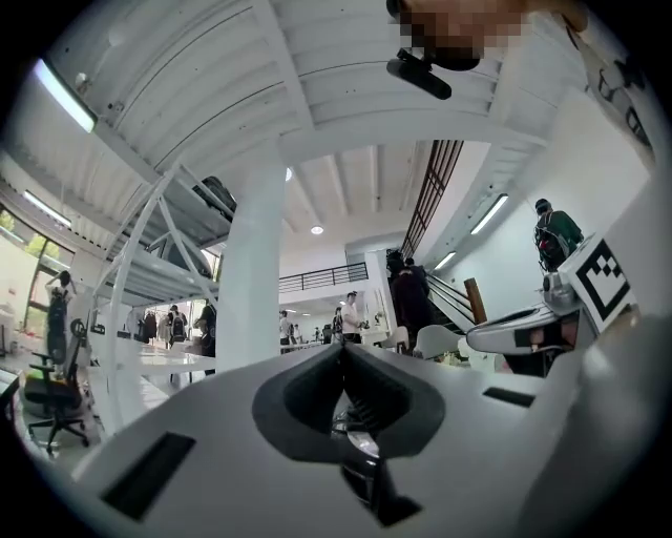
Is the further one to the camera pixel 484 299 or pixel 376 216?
pixel 376 216

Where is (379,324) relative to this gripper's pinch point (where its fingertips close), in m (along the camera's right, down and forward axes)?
(0.660, 0.889, 2.421)

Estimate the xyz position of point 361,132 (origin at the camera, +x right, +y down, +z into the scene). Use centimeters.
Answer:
(19.2, -117.2, 112.7)

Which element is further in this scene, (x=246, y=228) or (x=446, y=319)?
(x=446, y=319)

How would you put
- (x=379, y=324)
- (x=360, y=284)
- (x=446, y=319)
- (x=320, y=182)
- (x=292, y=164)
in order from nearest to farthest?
1. (x=292, y=164)
2. (x=379, y=324)
3. (x=446, y=319)
4. (x=320, y=182)
5. (x=360, y=284)

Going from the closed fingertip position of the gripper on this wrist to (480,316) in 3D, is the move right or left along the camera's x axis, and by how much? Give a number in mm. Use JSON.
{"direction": "right", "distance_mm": 2202}

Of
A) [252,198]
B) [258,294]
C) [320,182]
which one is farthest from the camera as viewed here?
[320,182]

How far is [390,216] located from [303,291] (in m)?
5.073

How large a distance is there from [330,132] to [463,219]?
9.435 feet

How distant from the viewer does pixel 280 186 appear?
1131mm

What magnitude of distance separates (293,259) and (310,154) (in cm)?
603.6

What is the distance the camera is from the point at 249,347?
1.863 ft

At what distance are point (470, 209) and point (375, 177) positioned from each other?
386.7cm

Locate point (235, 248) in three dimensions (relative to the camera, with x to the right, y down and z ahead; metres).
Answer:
(-0.550, -0.103, 0.752)

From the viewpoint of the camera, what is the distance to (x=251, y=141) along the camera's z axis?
122.1cm

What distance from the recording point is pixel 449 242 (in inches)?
140.70

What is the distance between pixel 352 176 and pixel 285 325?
5.549 m

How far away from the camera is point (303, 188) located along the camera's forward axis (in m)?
5.328

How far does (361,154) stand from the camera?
14.728 feet

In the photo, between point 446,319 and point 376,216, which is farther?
point 376,216

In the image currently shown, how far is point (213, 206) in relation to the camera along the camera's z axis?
769 millimetres

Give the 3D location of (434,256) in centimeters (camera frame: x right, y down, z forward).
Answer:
(275.2, -32.1, 422.6)

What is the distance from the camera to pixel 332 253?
271.88 inches

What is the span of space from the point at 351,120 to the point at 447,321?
3.834 meters

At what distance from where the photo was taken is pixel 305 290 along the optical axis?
6.537m

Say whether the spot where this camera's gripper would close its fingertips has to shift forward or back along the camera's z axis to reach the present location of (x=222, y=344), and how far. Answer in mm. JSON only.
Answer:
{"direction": "forward", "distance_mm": 465}

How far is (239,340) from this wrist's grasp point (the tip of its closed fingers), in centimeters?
67.7
